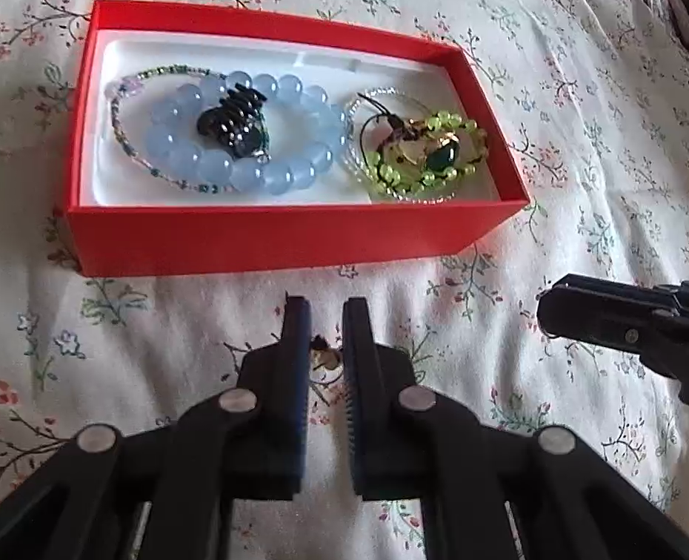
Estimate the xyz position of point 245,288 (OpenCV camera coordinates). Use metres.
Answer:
(-0.039, 0.004, 0.180)

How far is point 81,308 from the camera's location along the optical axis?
0.148 metres

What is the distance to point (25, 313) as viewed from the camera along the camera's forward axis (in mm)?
137

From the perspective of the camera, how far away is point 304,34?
177 mm

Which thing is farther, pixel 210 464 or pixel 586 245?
pixel 586 245

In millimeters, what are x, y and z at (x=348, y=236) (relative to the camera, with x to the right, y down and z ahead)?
(2, -16, 169)

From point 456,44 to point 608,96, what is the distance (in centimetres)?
19.7

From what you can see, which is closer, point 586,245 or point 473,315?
point 473,315

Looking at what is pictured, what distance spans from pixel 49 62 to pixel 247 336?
15.6cm

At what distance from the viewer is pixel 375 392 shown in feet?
0.287

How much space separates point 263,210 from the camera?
13.4 cm

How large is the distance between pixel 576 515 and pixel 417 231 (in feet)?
0.453

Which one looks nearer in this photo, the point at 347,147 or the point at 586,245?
the point at 347,147

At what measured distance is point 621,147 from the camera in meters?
0.345

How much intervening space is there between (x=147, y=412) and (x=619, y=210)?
0.338 meters

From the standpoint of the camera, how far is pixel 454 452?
0.234ft

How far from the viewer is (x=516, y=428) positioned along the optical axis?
212mm

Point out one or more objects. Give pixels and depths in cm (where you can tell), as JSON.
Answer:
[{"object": "red box", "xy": [268, 236], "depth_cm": 15.3}, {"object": "pale blue bead bracelet", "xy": [194, 161]}, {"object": "green bead bracelet", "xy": [433, 157]}]
